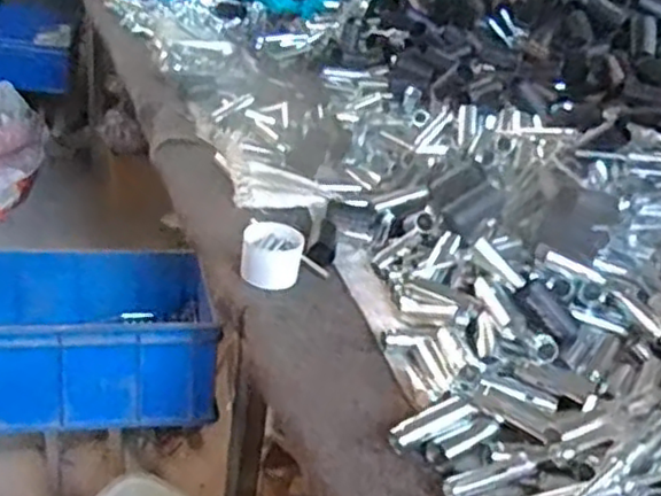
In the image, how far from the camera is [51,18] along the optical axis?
90.23 inches

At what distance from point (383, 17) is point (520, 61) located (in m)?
0.37

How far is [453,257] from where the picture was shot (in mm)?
832

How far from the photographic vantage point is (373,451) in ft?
2.11

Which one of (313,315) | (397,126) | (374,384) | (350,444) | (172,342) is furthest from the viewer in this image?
(397,126)

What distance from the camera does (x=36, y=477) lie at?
4.016 feet

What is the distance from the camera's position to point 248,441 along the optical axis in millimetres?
978

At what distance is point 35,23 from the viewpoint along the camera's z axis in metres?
2.26

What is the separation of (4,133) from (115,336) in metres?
1.34

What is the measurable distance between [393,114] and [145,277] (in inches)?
18.42

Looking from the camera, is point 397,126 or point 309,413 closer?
point 309,413

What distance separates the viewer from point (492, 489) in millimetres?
597

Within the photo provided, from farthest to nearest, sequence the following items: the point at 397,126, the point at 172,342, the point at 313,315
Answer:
the point at 397,126, the point at 172,342, the point at 313,315

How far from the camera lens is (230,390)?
0.96m

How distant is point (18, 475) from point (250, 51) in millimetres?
900

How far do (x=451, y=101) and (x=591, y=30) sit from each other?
0.884 ft

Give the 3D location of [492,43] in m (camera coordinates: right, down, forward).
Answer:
(0.262, -0.336, 1.287)

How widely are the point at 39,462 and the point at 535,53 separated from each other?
1032 mm

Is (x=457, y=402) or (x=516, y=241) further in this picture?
(x=516, y=241)

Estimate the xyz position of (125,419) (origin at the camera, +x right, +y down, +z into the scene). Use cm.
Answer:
(-26.9, 22.3, 98.0)

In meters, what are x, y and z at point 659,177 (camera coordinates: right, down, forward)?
(0.379, -0.082, 0.928)

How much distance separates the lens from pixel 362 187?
1.05 m

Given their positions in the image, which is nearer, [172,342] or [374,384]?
[374,384]
